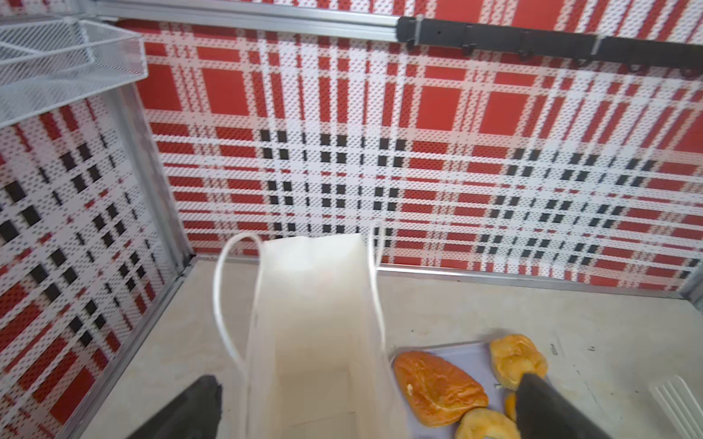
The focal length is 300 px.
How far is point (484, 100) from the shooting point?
0.505 meters

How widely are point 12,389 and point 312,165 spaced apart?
1.642 feet

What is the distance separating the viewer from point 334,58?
483 millimetres

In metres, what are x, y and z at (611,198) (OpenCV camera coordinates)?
(0.536, -0.039, 0.592)

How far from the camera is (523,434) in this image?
0.281 feet

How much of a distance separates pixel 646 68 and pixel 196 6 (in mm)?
685

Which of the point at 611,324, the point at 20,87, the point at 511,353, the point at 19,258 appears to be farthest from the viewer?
the point at 611,324

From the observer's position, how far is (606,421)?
0.445m

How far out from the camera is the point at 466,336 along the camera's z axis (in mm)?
556

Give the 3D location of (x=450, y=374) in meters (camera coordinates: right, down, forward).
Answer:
(0.153, 0.221, 0.454)

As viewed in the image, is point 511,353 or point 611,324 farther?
point 611,324

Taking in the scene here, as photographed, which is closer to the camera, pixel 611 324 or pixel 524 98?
pixel 524 98

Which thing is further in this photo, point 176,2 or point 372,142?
point 372,142

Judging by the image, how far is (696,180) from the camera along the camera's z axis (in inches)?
21.60

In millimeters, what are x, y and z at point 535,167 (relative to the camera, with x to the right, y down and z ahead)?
(359, -94, 570)

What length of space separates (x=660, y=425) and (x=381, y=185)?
0.580 m

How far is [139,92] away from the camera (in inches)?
20.98

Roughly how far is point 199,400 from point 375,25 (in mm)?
470

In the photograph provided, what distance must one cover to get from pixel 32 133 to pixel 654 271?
115.9 centimetres

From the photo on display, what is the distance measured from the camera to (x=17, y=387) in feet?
1.356

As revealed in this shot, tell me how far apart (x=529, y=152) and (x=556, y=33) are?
0.196m

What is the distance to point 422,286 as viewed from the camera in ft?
2.128

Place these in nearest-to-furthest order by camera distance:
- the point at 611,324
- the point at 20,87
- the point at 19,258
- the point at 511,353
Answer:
the point at 20,87 < the point at 19,258 < the point at 511,353 < the point at 611,324
